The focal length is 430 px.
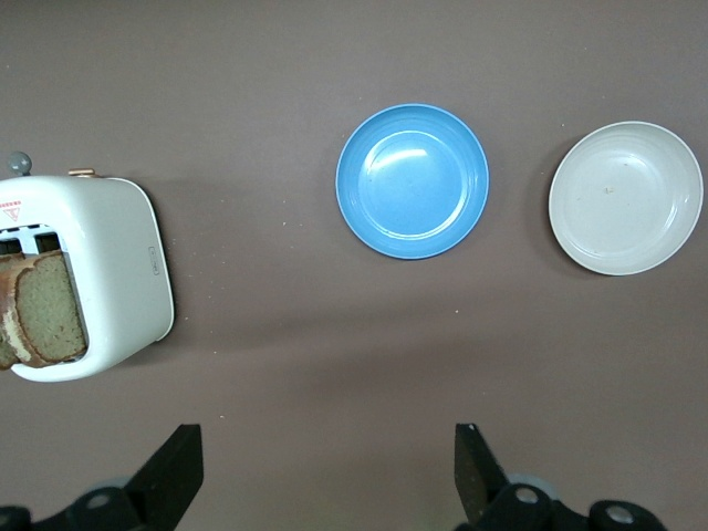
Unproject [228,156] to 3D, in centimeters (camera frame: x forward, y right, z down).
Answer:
(58.2, -17.6, -15.5)

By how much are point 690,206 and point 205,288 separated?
2.168 ft

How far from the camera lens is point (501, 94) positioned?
0.56 m

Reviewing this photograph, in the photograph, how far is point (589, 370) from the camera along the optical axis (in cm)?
61.3

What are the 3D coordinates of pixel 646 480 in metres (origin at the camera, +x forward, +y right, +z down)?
(0.637, 0.433, 0.315)

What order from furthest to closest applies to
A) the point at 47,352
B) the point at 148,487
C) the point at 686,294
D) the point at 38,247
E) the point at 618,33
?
the point at 686,294
the point at 618,33
the point at 38,247
the point at 47,352
the point at 148,487

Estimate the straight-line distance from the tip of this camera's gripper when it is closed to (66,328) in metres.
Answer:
0.40

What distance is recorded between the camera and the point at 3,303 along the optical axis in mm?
376

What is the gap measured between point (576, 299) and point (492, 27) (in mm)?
382

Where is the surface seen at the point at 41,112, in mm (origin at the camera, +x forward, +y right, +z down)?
(579, -431, -215)

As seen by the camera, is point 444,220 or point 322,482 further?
point 322,482

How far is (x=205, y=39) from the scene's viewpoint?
1.836 feet

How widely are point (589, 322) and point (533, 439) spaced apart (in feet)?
0.63

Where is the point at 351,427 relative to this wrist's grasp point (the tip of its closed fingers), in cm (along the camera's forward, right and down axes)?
(47.2, 0.1, 17.1)

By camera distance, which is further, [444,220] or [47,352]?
[444,220]

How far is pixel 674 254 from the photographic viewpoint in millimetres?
580

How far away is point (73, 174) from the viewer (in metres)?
0.54

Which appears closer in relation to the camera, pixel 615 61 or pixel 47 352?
pixel 47 352

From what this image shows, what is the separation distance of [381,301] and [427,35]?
0.36 metres

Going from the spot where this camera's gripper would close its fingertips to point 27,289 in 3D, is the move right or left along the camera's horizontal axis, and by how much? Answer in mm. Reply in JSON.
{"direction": "left", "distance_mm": 297}

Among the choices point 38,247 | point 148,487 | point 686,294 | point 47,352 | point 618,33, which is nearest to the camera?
point 148,487

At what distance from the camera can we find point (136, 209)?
544mm

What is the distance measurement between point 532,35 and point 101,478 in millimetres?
891

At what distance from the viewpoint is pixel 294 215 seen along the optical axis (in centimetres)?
59.2

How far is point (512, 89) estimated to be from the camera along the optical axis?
559mm

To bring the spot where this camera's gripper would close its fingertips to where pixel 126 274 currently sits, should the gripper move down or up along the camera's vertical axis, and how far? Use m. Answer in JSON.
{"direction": "up", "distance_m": 0.057}

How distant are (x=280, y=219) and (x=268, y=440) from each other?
33.2cm
